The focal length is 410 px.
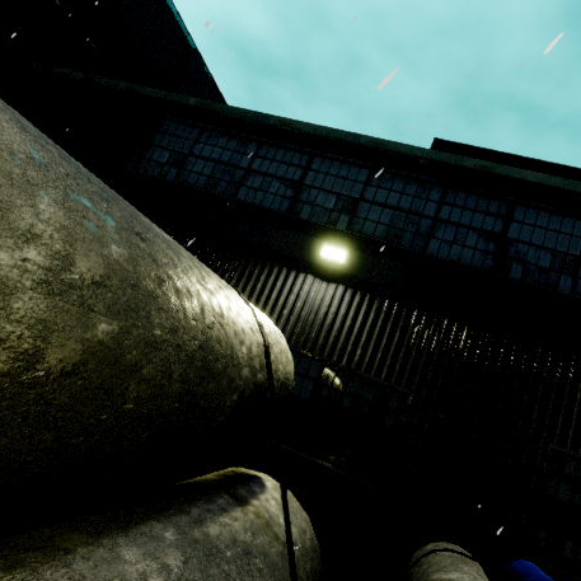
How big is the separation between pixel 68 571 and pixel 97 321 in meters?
1.12

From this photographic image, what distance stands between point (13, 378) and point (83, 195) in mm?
839

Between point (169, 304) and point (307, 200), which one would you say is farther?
point (307, 200)

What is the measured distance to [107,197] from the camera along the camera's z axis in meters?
2.16

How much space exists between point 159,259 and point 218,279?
4.25 ft

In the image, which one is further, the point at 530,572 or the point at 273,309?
the point at 273,309

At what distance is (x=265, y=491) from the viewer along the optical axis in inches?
167

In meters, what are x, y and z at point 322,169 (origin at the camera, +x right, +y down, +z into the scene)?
(0.66, -2.41, 7.97)

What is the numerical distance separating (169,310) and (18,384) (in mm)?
923

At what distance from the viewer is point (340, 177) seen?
782 centimetres

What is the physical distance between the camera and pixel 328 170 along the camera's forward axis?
7.93 meters

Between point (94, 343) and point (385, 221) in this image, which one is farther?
point (385, 221)

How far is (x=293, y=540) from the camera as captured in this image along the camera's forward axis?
3.81m

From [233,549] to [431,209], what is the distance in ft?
20.2

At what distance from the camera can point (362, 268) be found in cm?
700

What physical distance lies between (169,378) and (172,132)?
8.11 meters

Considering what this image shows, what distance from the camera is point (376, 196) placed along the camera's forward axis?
7.51 m

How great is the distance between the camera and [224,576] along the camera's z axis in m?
2.60

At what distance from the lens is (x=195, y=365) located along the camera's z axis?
2628 mm

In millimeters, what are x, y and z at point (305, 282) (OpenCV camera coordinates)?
(300, -152, 7187)

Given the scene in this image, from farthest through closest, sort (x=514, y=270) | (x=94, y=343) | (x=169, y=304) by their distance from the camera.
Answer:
(x=514, y=270) > (x=169, y=304) > (x=94, y=343)

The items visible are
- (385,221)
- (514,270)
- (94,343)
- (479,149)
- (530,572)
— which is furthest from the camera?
(479,149)

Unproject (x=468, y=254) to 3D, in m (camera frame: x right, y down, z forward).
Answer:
(3.09, -0.63, 6.76)
